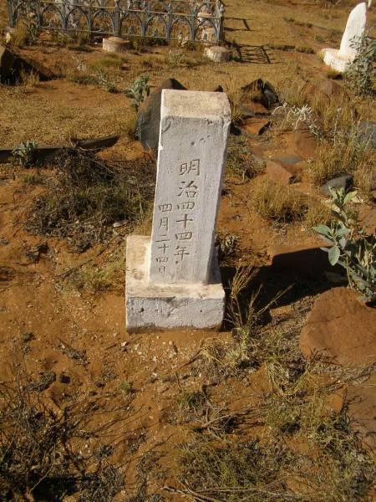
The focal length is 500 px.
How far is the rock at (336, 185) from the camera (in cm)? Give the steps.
Opposite edges: (320, 189), (352, 181)
Real span ≈ 35.8 cm
Span in the image = √((352 - 320)² + (189 - 181)²) = 33 px
Distance = focal length · real span / span in the image = 500 · 35.8 / 33 = 542.4 cm
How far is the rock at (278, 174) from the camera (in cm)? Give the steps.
Opposite edges: (267, 161), (291, 183)
Real span ≈ 37.1 cm
Span in the image = √((291 - 267)² + (183 - 161)²) = 33 px
Distance = focal length · real span / span in the image = 500 · 37.1 / 33 = 562.1 cm
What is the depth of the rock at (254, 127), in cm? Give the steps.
Opposite edges: (242, 125), (268, 126)
Real span ≈ 36.0 cm
Span in the image = √((268 - 242)² + (126 - 125)²) = 26 px
Distance = focal length · real span / span in the image = 500 · 36.0 / 26 = 692.3 cm
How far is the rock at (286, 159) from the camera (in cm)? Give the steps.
Opposite edges: (271, 159), (301, 159)
Real span ≈ 37.2 cm
Span in the image = 301 - 271 = 30 px
Distance = focal length · real span / span in the image = 500 · 37.2 / 30 = 620.0 cm
